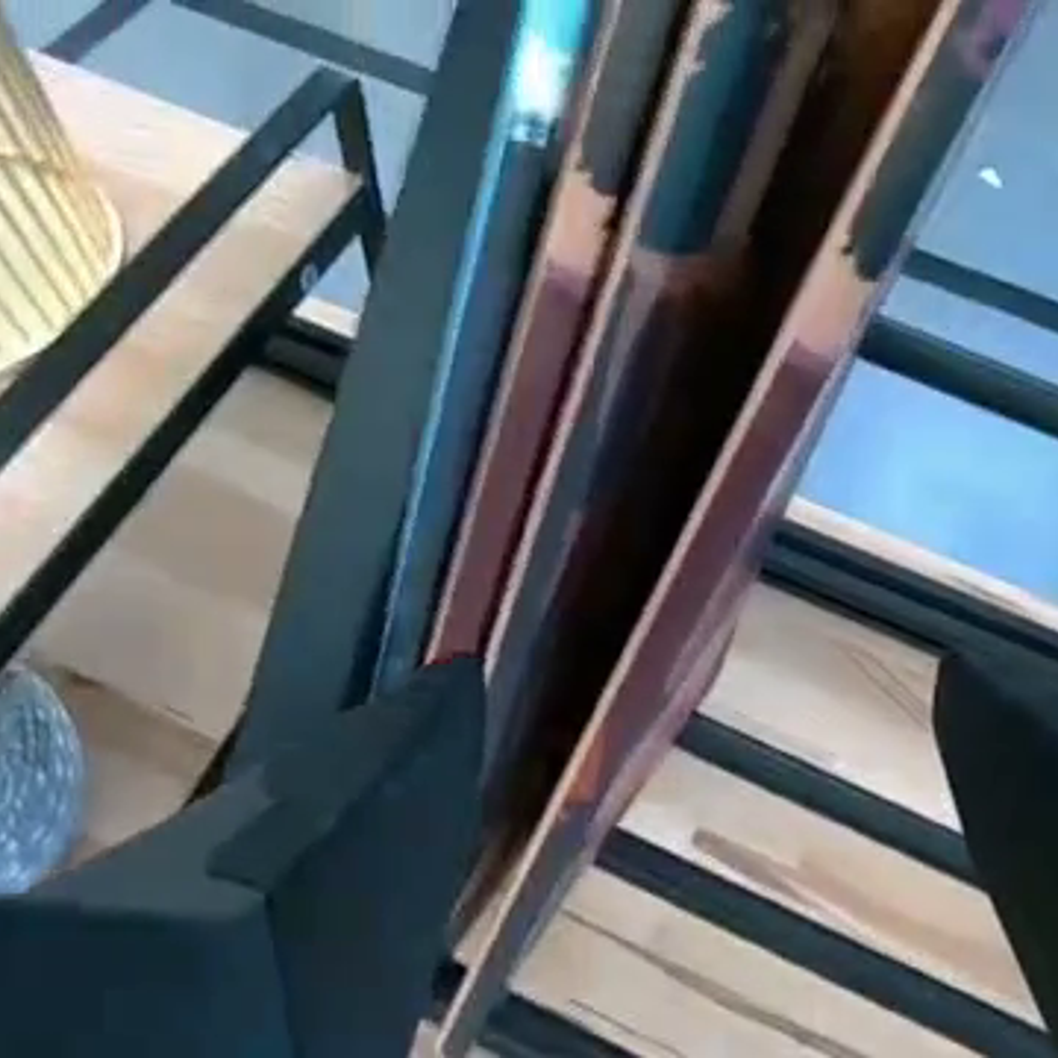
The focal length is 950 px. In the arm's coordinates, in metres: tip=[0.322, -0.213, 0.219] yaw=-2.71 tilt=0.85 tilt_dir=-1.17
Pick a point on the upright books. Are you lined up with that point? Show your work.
Upright books: at (686, 383)
Going straight down, the gripper lands at: (645, 922)
Offset right in the picture ≈ -0.003 m
Offset up in the picture ≈ 0.046 m
Picture right, in the arm's axes = (cos(yaw), sin(yaw)) = (cos(-2.71), sin(-2.71)) = (-0.908, -0.418)
Picture up, in the arm's axes = (-sin(yaw), cos(yaw)) = (0.418, -0.908)
Move = offset right × picture right + offset up × picture up = -0.003 × (-0.908, -0.418) + 0.046 × (0.418, -0.908) = (0.022, -0.041) m
Goal = tip + move = (0.322, -0.213) + (0.022, -0.041) = (0.344, -0.254) m
Length of the move = √(0.022² + (-0.041)²) = 0.047 m
Lined up (within 0.02 m)? 0.047 ≥ 0.02, so no
